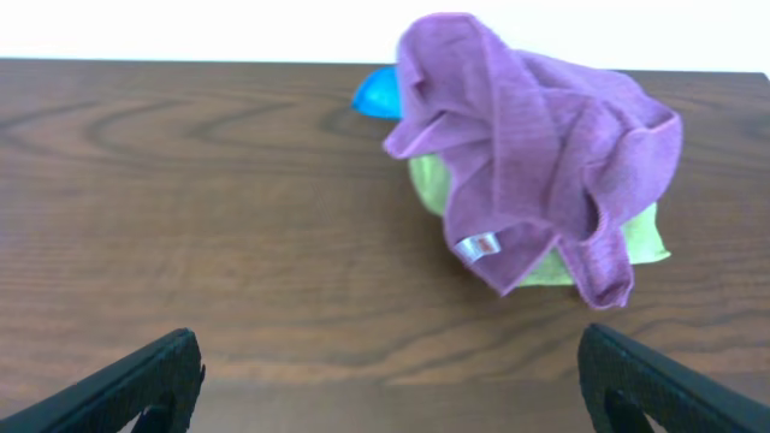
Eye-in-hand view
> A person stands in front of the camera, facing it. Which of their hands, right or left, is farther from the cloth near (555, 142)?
Right.
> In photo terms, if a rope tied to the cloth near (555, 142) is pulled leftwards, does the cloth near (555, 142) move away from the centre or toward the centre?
Toward the centre.
